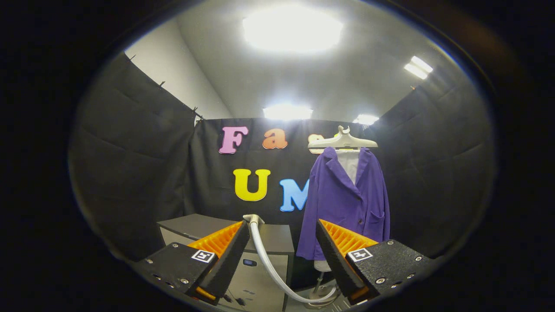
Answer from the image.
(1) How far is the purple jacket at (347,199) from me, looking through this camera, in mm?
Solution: 546 millimetres.
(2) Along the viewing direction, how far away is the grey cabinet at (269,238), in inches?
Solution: 18.7 inches.
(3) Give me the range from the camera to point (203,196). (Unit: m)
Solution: 1.016 metres.
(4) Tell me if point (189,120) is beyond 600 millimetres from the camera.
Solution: Yes.
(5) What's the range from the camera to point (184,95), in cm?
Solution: 106.8 centimetres.
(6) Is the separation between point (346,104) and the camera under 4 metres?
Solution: Yes.
